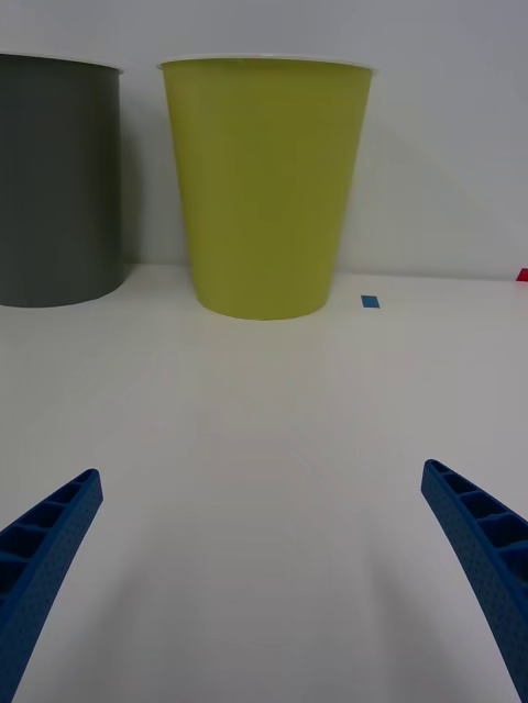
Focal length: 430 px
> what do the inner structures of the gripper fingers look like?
ribbed, with open gaps
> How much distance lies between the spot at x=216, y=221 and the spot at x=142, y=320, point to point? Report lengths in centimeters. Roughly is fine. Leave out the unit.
13
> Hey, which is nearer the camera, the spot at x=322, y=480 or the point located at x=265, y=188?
spot at x=322, y=480
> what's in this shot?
A yellow-green bin and a dark gray bin stand on a white surface against a pale wall, with two blue gripper fingers in the foreground.
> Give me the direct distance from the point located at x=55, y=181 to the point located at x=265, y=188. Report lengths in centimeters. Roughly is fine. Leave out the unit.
21
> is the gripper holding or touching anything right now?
No, the fingers are open with nothing between them.
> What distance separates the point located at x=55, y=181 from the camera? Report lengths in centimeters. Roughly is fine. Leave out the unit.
41
